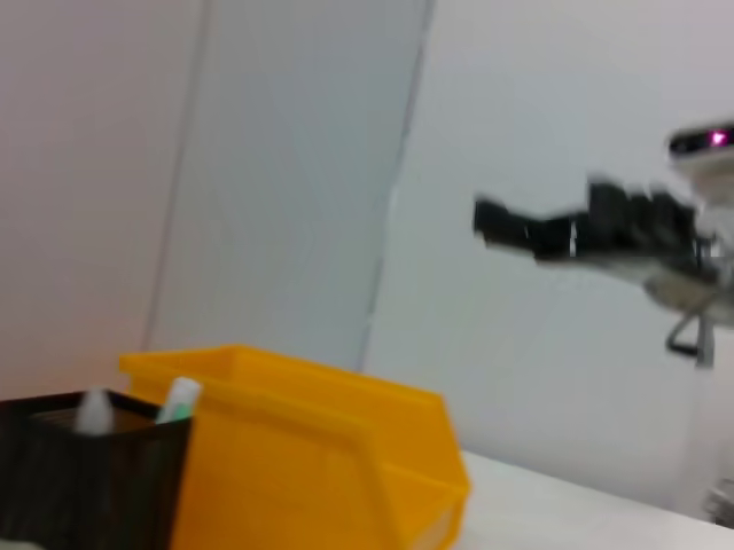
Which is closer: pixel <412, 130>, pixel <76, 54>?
Pixel <76, 54>
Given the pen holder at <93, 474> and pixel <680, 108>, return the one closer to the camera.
The pen holder at <93, 474>
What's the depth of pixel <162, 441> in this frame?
362 mm
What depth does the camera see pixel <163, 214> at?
570 mm
